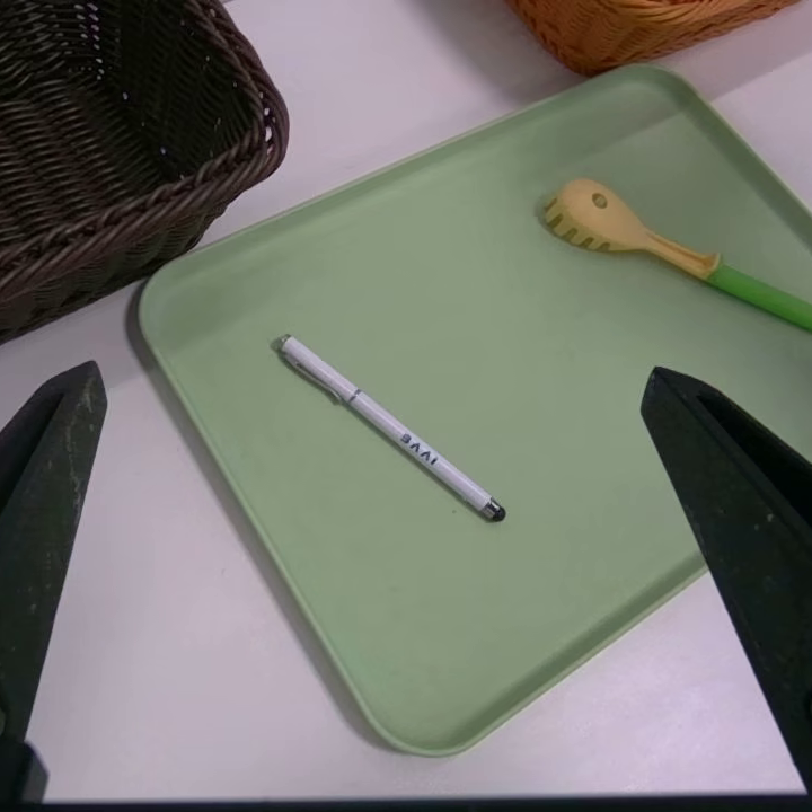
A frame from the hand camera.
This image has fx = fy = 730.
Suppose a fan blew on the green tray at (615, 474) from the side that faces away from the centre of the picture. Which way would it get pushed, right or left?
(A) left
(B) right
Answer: A
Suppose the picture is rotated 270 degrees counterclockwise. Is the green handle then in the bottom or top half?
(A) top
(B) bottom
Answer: B
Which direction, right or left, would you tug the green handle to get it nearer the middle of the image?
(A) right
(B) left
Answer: B
